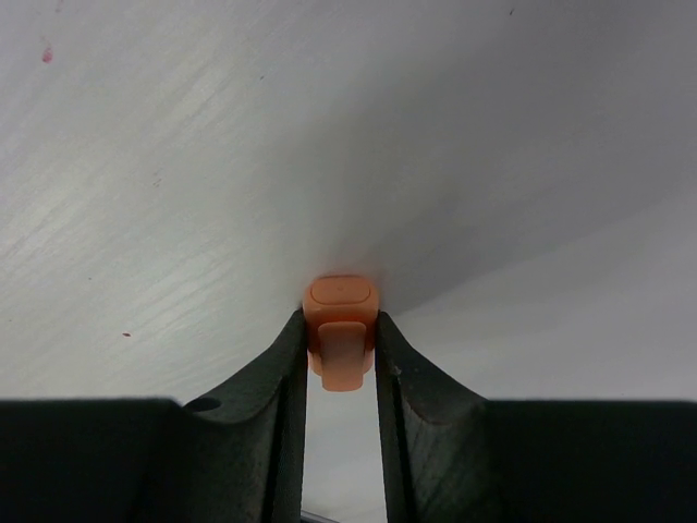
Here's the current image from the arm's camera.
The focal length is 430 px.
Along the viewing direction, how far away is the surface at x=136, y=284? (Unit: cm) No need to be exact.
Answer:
Relative to the camera, the surface at x=136, y=284 sits at a depth of 13 centimeters.
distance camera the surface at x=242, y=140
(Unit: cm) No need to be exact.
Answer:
The surface at x=242, y=140 has a depth from the camera of 10 centimeters.
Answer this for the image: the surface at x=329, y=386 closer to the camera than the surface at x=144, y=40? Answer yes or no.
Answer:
no
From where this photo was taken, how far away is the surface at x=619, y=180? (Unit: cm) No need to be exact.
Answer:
From the lens, the surface at x=619, y=180 is about 12 centimeters away.
